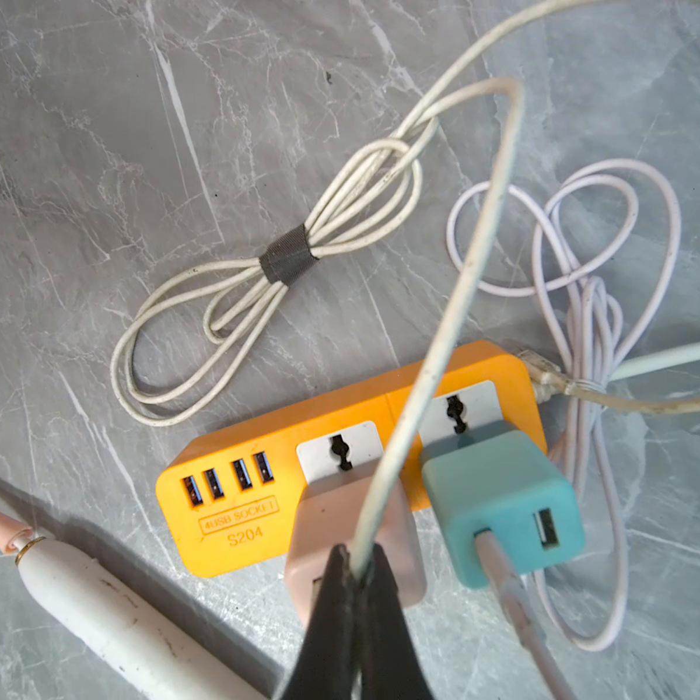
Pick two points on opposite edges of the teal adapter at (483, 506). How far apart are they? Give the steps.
Physical span ~ 4.0 cm
Edge pixels: (439, 523), (564, 478)
Span in the image = sqrt((564 - 439)**2 + (523 - 478)**2) = 133 px
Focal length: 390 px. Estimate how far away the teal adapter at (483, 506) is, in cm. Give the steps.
Depth = focal length * physical span / span in the image = 390 * 4.0 / 133 = 11.7 cm
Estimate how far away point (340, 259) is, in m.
0.21
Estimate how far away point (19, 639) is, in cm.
20.2
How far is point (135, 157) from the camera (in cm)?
24.0
